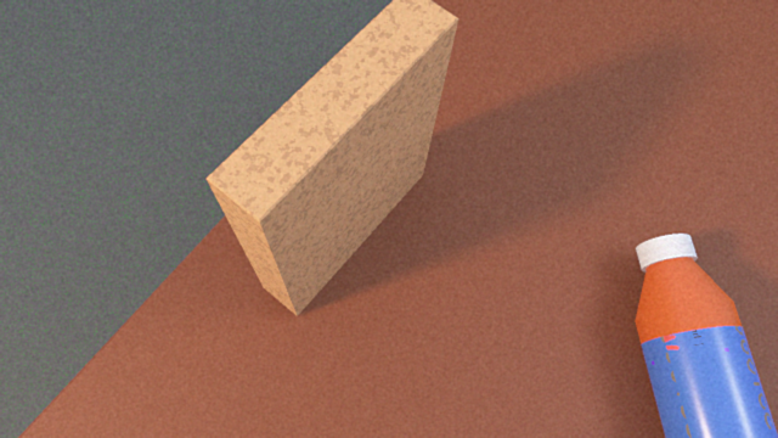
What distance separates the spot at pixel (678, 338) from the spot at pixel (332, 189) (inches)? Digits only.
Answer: 7.8
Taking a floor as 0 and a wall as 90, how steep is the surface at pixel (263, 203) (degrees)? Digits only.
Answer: 1
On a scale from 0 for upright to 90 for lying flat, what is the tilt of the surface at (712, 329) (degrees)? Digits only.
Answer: 86
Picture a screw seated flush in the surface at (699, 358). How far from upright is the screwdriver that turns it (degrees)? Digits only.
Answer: 27
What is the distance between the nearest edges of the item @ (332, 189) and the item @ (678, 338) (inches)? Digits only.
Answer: 5.2
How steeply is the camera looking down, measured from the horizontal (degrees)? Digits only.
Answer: 68
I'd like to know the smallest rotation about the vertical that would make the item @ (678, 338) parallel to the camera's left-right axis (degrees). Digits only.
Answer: 83
